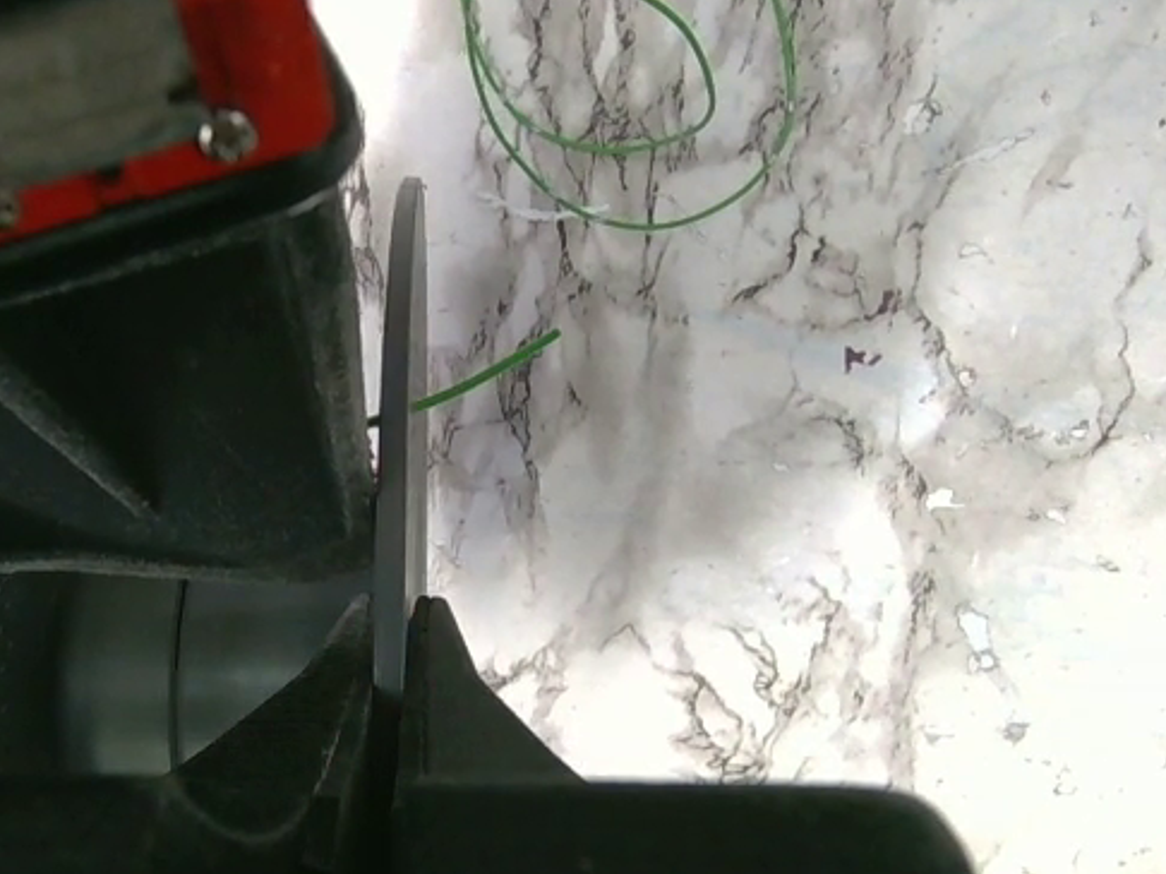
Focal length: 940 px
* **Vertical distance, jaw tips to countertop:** 16.6 cm
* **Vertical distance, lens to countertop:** 27.3 cm
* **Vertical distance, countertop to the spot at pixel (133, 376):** 22.2 cm
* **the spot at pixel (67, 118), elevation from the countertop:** 24.5 cm
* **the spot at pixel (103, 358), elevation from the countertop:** 22.5 cm
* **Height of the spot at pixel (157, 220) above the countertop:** 24.0 cm
